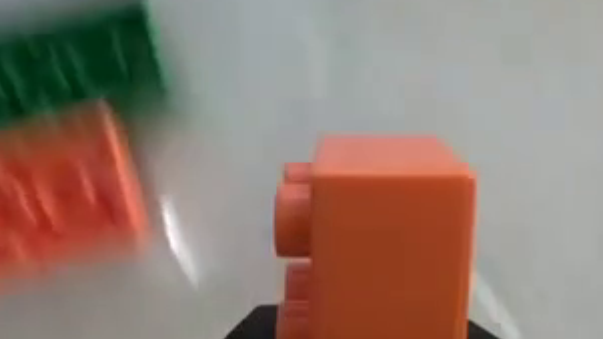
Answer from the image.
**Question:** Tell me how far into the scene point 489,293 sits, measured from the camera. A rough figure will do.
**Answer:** About 186 mm.

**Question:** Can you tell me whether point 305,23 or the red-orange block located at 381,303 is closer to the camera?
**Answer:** The red-orange block located at 381,303.

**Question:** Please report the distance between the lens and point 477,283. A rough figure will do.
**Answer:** About 186 mm.

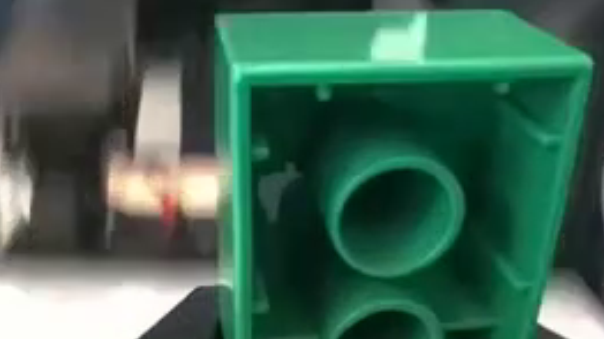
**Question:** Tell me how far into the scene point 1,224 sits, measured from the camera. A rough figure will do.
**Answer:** About 507 mm.

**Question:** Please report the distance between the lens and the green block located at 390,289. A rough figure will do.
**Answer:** About 76 mm.

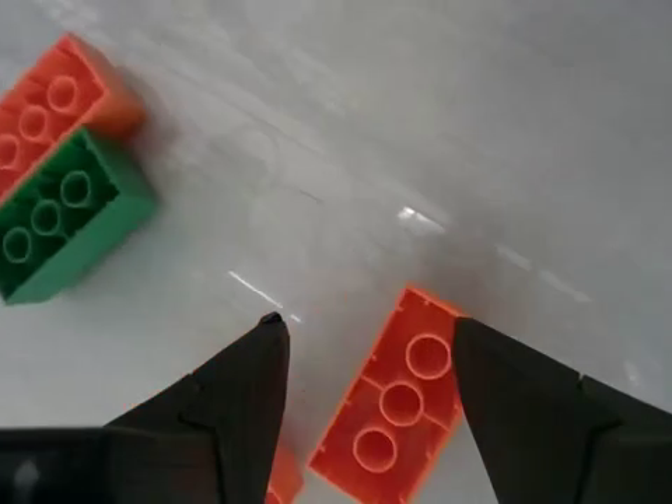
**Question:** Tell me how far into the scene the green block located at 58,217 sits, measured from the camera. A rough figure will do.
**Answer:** About 165 mm.

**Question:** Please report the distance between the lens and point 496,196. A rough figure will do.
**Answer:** About 144 mm.

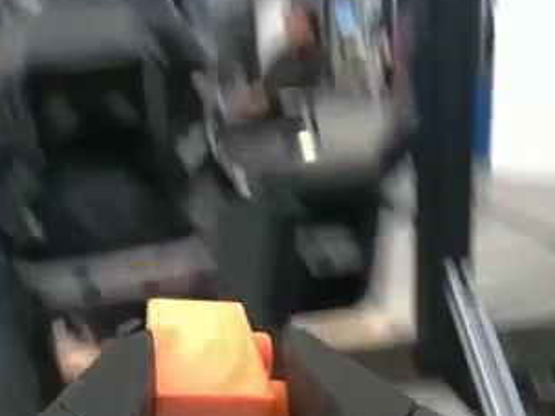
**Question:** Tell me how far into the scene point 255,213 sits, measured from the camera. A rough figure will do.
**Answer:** About 181 mm.

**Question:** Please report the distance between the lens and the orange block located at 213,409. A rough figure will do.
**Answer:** About 88 mm.

